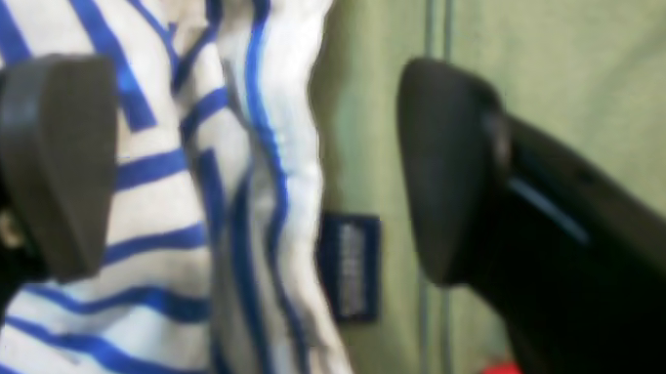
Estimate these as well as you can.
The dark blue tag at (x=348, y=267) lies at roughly 16 cm from the camera.
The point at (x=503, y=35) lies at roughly 17 cm from the camera.
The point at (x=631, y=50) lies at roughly 18 cm from the camera.
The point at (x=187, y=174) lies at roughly 12 cm from the camera.
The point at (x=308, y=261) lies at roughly 15 cm from the camera.
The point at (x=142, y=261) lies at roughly 12 cm from the camera.
